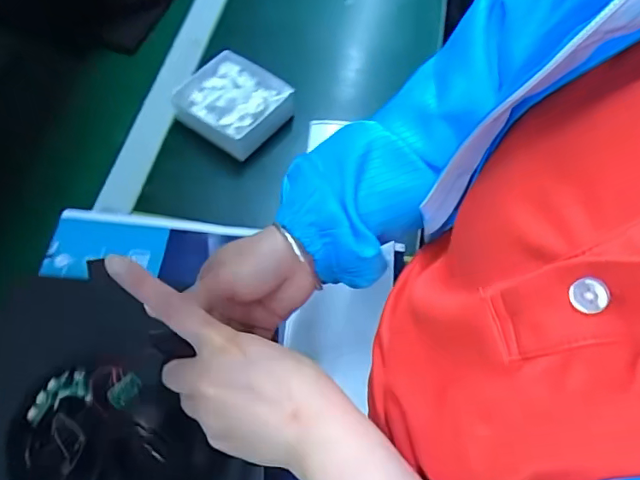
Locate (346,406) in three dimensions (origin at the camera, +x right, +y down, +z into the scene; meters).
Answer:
(0.014, 0.085, 0.254)

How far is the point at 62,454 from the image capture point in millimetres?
356

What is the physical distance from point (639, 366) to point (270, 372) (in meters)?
0.166

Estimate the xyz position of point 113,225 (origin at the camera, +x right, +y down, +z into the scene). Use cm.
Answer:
(-20.3, -1.4, 48.7)

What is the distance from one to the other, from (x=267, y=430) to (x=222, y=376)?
3.6 cm

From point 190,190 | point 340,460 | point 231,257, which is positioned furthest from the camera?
point 190,190

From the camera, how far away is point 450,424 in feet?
0.720

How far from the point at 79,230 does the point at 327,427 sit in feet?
1.168

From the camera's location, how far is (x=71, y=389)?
369mm

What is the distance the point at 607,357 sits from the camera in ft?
0.516

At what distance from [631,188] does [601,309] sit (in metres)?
0.040

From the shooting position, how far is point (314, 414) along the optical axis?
0.810ft

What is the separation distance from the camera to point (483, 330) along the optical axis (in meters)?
0.206

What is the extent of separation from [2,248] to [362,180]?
0.935 metres

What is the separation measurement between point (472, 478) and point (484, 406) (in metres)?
0.030

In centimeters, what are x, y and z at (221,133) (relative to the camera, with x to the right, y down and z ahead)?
(-9.9, -10.8, 50.2)

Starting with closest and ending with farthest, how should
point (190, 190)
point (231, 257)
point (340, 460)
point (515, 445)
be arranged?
1. point (515, 445)
2. point (340, 460)
3. point (231, 257)
4. point (190, 190)

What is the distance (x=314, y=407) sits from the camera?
0.249 m

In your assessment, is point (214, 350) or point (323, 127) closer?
point (214, 350)

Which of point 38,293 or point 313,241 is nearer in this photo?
point 313,241

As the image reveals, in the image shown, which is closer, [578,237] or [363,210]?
[578,237]

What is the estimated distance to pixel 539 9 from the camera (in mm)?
265

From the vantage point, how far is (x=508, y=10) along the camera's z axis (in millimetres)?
280
